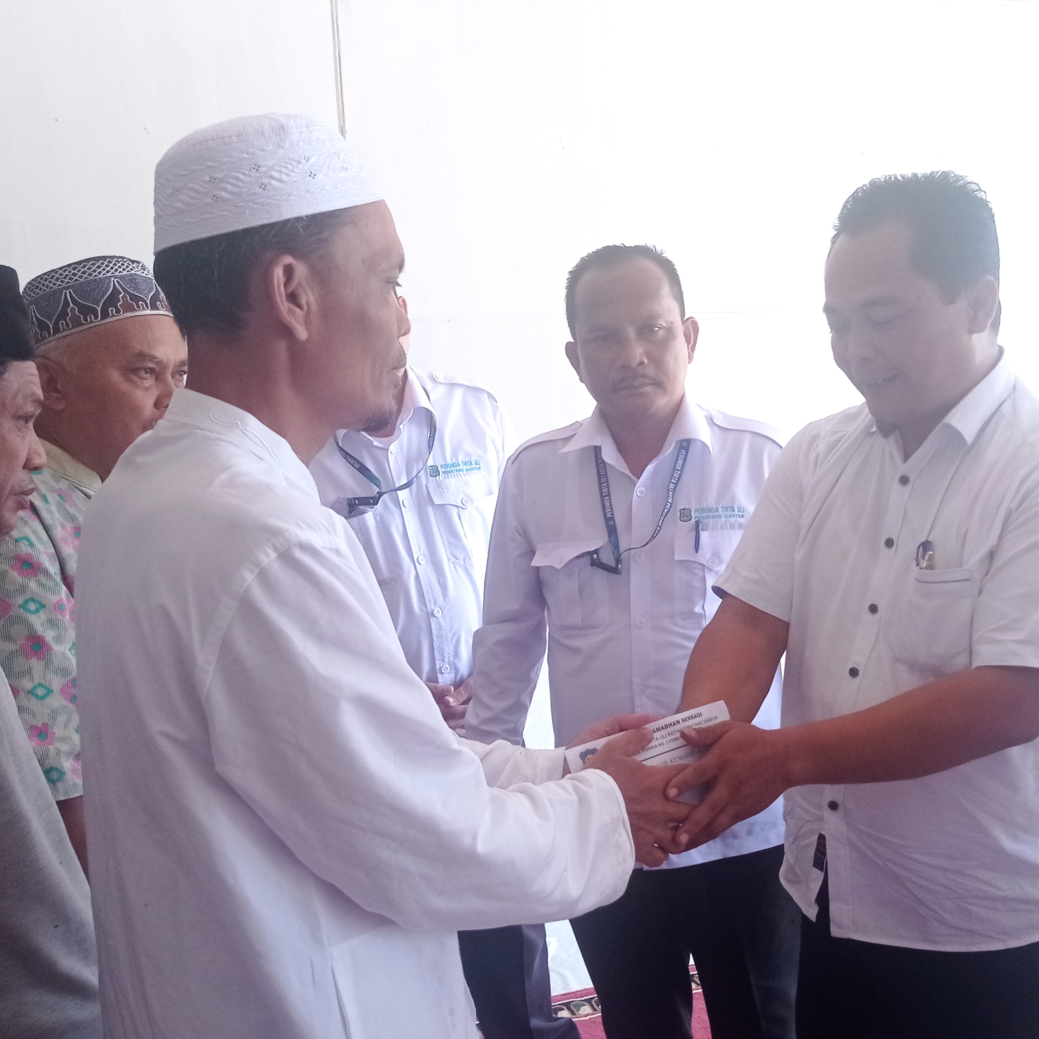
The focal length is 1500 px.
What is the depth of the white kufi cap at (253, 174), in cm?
129.0
